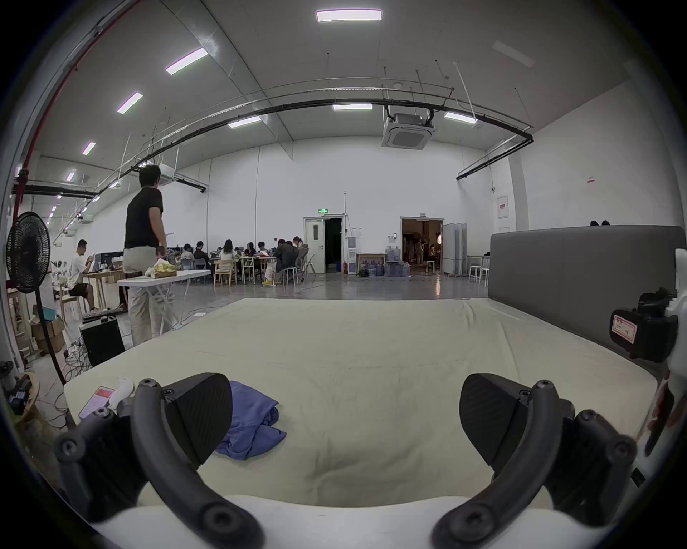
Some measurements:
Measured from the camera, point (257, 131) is 582.0 cm away.
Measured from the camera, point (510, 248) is 108.4 cm away.
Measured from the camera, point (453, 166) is 668.2 cm away.
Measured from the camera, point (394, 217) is 709.3 cm away.
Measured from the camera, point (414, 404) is 41.2 cm away.
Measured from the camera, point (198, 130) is 300.9 cm away.
